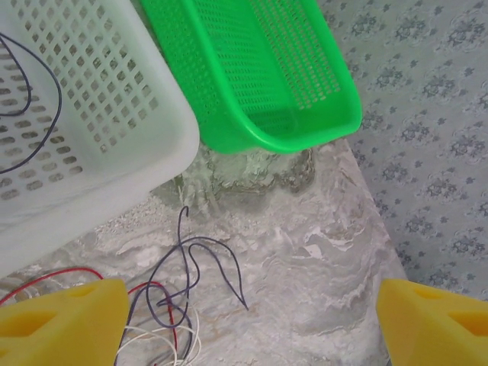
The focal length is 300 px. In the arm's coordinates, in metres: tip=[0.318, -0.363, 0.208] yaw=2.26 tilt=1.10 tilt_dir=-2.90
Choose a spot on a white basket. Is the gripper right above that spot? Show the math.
White basket: at (124, 137)
Where the gripper would land: (91, 320)
Gap right in the picture: about -0.019 m, after correcting for the viewing angle (in raw pixels, the point is right of the landing spot)
Gap up in the picture: about 0.127 m
Picture right, in the arm's axes = (cos(yaw), sin(yaw)) = (cos(2.26), sin(2.26)) = (-0.636, 0.772)
Picture up, in the arm's axes = (-sin(yaw), cos(yaw)) = (-0.772, -0.636)
Move = gap right * picture right + gap up * picture up = -0.019 * (-0.636, 0.772) + 0.127 * (-0.772, -0.636) = (-0.086, -0.095) m
Goal = tip + move = (0.318, -0.363) + (-0.086, -0.095) = (0.232, -0.458) m
Distance to move = sqrt((-0.086)^2 + (-0.095)^2) = 0.128 m
Lined up (within 0.02 m)? 0.128 >= 0.02, so no
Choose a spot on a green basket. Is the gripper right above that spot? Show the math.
Green basket: at (258, 66)
Where the gripper would land: (91, 320)
Gap right in the picture: about 0.150 m
Gap up in the picture: about 0.358 m
Picture right, in the arm's axes = (cos(yaw), sin(yaw)) = (cos(2.26), sin(2.26)) = (-0.636, 0.772)
Picture up, in the arm's axes = (-sin(yaw), cos(yaw)) = (-0.772, -0.636)
Move = gap right * picture right + gap up * picture up = 0.150 * (-0.636, 0.772) + 0.358 * (-0.772, -0.636) = (-0.372, -0.112) m
Goal = tip + move = (0.318, -0.363) + (-0.372, -0.112) = (-0.054, -0.475) m
Distance to move = sqrt((-0.372)^2 + (-0.112)^2) = 0.388 m
Lined up (within 0.02 m)? 0.388 >= 0.02, so no
